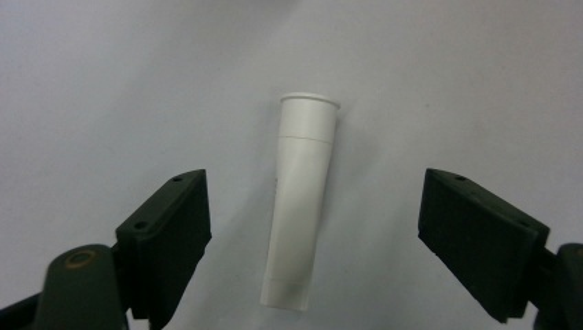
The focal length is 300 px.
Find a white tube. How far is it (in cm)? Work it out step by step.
Location: (300, 200)
Edges: (289, 308), (311, 94)
Size in the image = sqrt((311 - 289)**2 + (308 - 94)**2) = 215 px
Real size ~ 9.1 cm
Depth = focal length * real size / size in the image = 300 * 9.1 / 215 = 12.7 cm
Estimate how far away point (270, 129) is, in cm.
15.1
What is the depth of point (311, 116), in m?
0.126
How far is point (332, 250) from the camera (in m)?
0.146
